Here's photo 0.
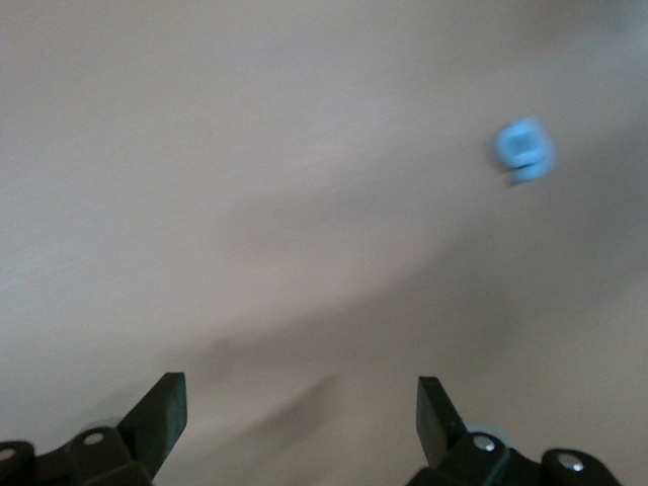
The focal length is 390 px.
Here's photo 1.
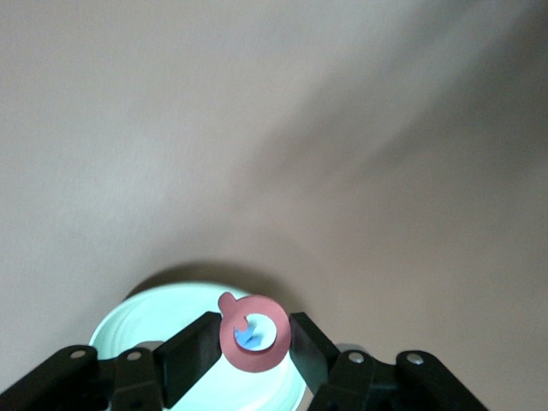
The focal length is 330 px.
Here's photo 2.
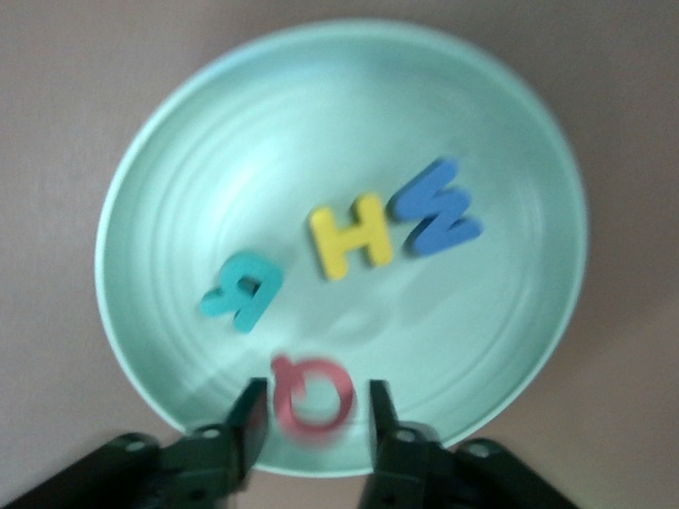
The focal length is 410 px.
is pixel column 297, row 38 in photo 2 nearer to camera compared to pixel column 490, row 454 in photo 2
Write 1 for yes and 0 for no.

0

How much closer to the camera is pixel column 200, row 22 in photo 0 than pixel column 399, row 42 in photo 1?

6.1 cm

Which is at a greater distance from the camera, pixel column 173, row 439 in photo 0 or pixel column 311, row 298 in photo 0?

pixel column 311, row 298 in photo 0

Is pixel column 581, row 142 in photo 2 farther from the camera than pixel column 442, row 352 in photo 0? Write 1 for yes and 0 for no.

0

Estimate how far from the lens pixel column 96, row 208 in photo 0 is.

17.4 cm

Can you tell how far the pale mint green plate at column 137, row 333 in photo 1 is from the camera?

30.9 cm

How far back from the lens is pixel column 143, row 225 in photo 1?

28.1 cm

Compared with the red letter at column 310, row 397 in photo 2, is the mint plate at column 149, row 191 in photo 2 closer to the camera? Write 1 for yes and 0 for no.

1

